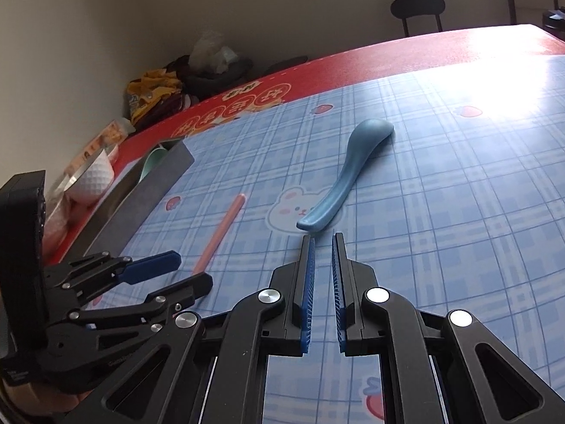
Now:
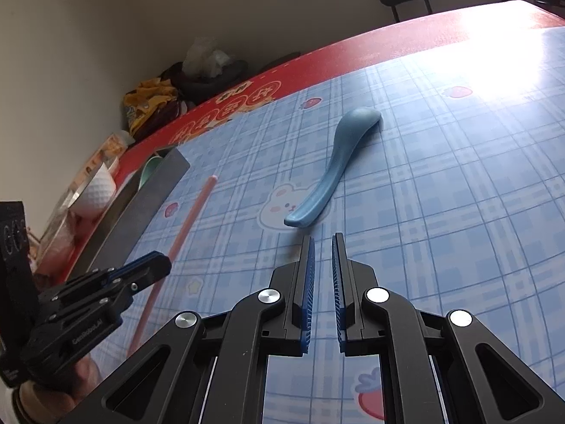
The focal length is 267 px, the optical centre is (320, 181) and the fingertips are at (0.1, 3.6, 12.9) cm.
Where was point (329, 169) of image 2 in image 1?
[341, 176]
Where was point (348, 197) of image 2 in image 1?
[359, 205]
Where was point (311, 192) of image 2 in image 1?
[323, 197]
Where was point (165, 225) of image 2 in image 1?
[165, 218]
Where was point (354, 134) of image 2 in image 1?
[367, 144]
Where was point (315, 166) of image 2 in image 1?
[326, 172]
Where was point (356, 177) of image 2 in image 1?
[368, 186]
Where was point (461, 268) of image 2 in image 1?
[467, 279]
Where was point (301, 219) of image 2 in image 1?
[314, 223]
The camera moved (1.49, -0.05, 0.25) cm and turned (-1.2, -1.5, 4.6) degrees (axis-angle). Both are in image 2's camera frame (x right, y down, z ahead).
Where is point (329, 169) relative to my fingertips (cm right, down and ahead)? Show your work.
In image 1: (341, 176)
Lens distortion: small
Without the rotation = (341, 176) rotated by (1.2, 1.5, -4.6) degrees = (347, 168)
Parallax in x = 347 - 329 = 18 px
Pixels from centre = 347 - 320 = 27 px
Depth = (focal length * move right - pixels from centre * move ahead) / parallax = (267 * 1.49 - 27 * 0.25) / 18 = (397.83 - 6.75) / 18 = 391.08 / 18 = 21.7 cm
Right of the camera = (x - centre x) * depth / focal length = (329 - 320) * 21.7 / 267 = 0.7 cm
Down from the camera = (y - centre y) * depth / focal length = (169 - 181) * 21.7 / 267 = -1.0 cm
From the fingertips = (right, down, depth) - fingertips = (0.7, -1.0, 21.7) - (0.1, 3.6, 12.9) = (0.6, -4.6, 8.8) cm
If I closed now, would that point be between the fingertips? no
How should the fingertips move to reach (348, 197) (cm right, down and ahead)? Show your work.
In image 1: (359, 205)
Lens distortion: small
Without the rotation = (359, 205) rotated by (1.2, 1.5, -4.6) degrees = (368, 196)
Parallax in x = 368 - 348 = 20 px
Pixels from centre = 368 - 320 = 48 px
Depth = (focal length * move right - pixels from centre * move ahead) / parallax = (267 * 1.49 - 48 * 0.25) / 20 = (397.83 - 12) / 20 = 385.83 / 20 = 19.3 cm
Right of the camera = (x - centre x) * depth / focal length = (348 - 320) * 19.3 / 267 = 2.0 cm
Down from the camera = (y - centre y) * depth / focal length = (197 - 181) * 19.3 / 267 = 1.2 cm
From the fingertips = (right, down, depth) - fingertips = (2.0, 1.2, 19.3) - (0.1, 3.6, 12.9) = (1.9, -2.4, 6.4) cm
If I closed now, would that point be between the fingertips? no
